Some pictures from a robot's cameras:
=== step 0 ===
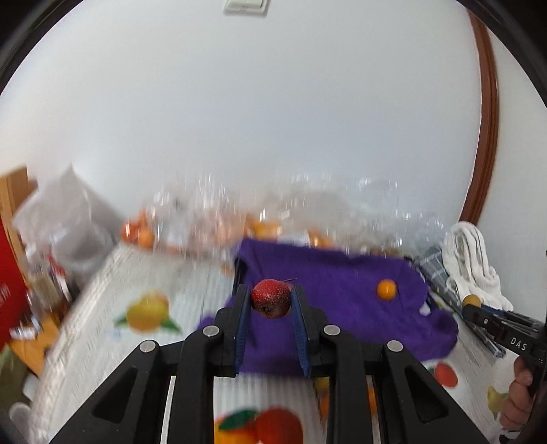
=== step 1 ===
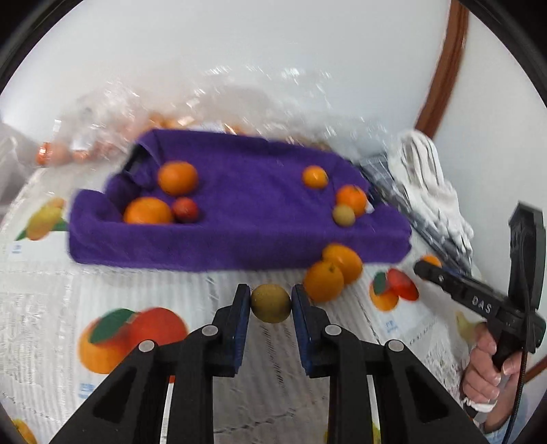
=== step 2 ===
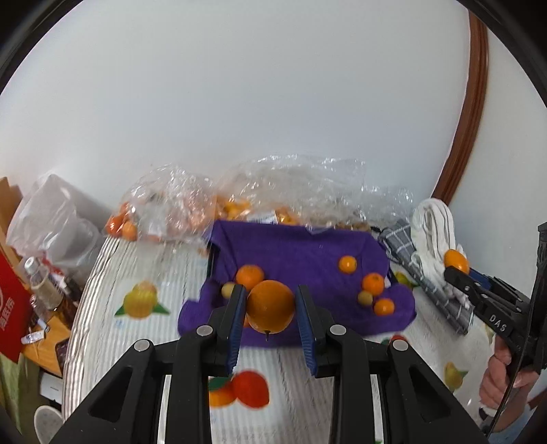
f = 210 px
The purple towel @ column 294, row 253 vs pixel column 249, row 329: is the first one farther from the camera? Yes.
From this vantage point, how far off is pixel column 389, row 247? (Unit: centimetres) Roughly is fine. 44 cm.
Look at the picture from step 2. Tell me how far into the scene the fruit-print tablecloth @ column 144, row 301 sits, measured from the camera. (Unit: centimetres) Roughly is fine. 26 cm.
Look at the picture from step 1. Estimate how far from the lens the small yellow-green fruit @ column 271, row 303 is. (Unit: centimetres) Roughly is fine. 11 cm.
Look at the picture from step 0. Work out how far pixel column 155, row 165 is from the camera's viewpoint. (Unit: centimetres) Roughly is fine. 37 cm.
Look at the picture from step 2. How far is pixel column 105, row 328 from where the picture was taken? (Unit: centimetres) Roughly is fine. 20 cm.
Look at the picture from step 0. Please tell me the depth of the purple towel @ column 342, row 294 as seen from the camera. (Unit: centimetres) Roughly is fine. 30 cm.
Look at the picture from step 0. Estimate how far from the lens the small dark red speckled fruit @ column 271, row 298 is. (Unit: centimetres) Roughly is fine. 11 cm.
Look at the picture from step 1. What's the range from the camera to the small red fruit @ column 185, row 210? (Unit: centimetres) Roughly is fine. 17 cm.
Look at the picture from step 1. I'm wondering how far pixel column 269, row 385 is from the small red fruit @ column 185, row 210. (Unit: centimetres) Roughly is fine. 15 cm.
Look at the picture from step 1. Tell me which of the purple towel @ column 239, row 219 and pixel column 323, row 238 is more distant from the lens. The purple towel @ column 239, row 219.
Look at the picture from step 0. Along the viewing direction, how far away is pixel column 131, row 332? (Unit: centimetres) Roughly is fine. 18 cm.
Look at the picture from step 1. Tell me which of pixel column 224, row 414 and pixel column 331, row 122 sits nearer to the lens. Pixel column 224, row 414.
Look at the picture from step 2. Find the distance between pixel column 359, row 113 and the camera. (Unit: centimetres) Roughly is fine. 38 cm.
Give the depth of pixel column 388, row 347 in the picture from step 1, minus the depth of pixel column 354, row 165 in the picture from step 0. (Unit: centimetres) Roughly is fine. -35 cm.
